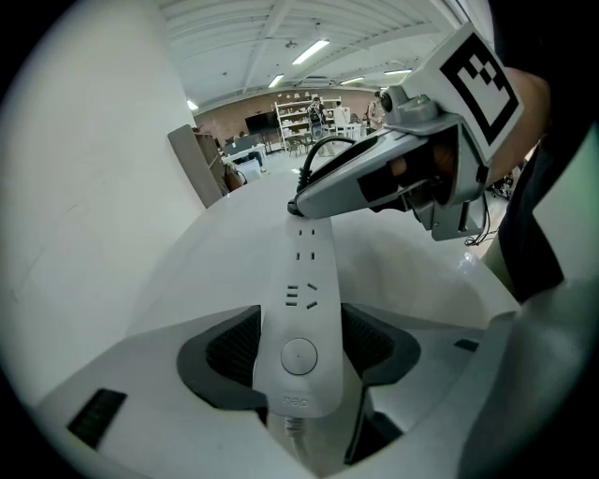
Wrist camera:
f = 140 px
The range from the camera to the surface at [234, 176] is 95.8 cm.
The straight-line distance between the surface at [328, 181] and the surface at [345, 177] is 1.4 cm.
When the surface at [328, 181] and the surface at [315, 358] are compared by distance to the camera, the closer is the surface at [315, 358].
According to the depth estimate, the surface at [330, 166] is 12.9 cm from the camera.
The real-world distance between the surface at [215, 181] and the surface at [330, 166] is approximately 94.4 cm.
